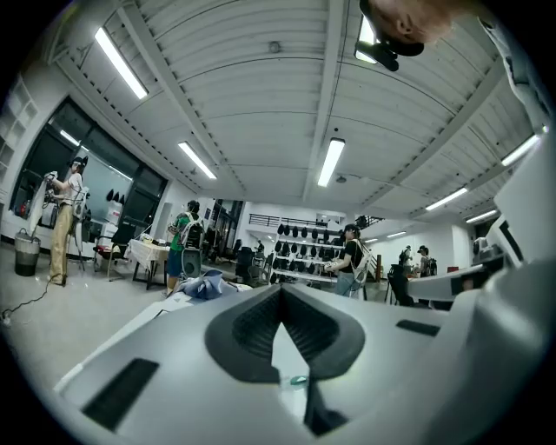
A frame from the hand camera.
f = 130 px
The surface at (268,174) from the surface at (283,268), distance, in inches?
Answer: About 88.7 in apart.
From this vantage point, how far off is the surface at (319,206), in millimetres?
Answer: 3815 mm from the camera.
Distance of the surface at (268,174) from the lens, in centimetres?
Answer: I'd estimate 296.6 cm.
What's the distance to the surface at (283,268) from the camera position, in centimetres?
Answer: 295.8 cm, roughly.
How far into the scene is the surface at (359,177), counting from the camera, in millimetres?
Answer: Roughly 2260 mm from the viewpoint.
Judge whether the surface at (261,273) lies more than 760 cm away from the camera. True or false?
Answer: False
